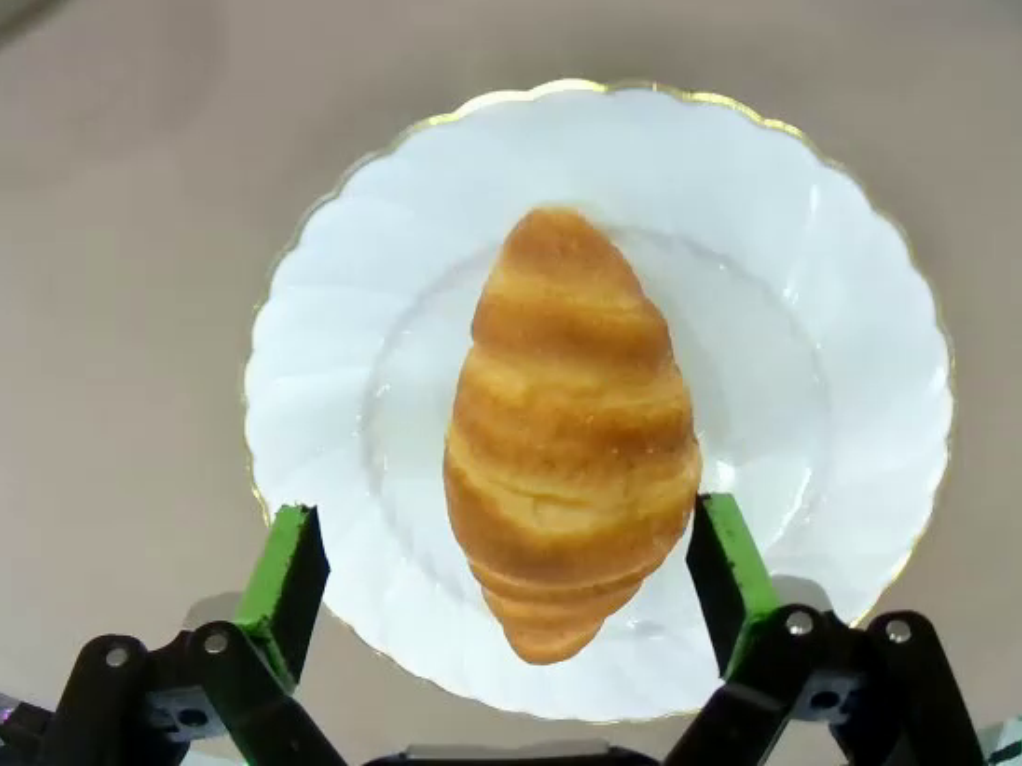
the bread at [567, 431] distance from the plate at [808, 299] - 0.08m.
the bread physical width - 0.06m.
